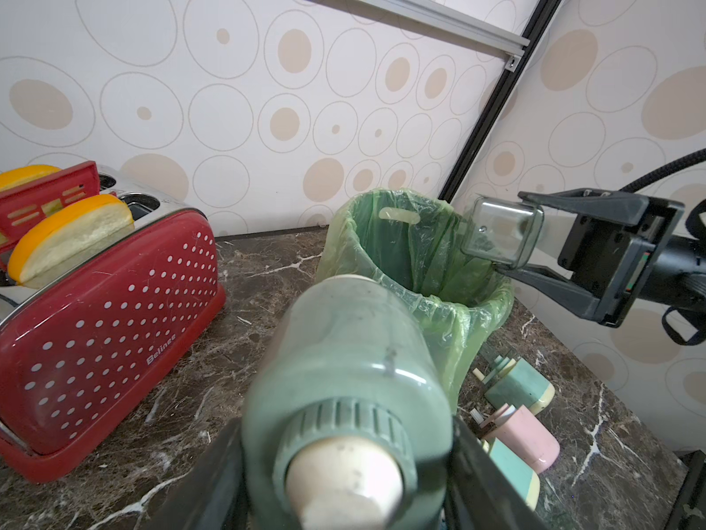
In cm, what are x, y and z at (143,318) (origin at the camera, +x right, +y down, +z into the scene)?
(-22.2, 5.3, 30.6)

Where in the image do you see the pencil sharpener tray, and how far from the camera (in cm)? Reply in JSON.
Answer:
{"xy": [502, 232], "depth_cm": 26.0}

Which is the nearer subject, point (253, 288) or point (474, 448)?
point (474, 448)

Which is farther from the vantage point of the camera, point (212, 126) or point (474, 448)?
point (212, 126)

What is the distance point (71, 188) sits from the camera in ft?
0.822

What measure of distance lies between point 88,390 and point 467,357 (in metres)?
0.356

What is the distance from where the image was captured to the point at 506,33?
633mm

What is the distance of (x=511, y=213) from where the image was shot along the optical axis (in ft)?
0.833

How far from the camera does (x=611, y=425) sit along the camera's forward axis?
21.80 inches

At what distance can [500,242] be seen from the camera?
0.263 m

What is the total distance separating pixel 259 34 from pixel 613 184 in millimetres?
717

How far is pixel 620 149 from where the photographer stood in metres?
0.603

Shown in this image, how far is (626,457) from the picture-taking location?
515mm

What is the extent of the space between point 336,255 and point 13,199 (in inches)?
10.29

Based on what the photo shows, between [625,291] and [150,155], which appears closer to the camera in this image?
[625,291]

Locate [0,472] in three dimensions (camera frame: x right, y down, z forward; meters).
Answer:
(-0.348, 0.192, 0.280)

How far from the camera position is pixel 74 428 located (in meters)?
0.278

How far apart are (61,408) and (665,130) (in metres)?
0.939
